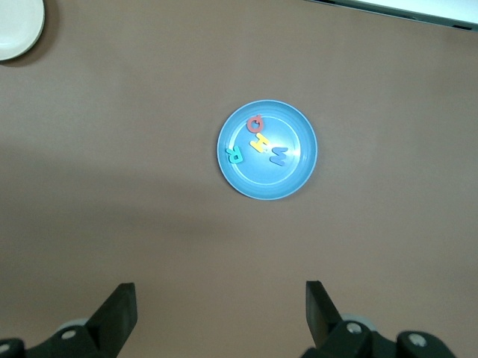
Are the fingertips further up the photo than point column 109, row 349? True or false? True
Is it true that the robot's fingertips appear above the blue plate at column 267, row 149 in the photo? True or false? False
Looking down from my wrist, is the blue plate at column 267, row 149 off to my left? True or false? False
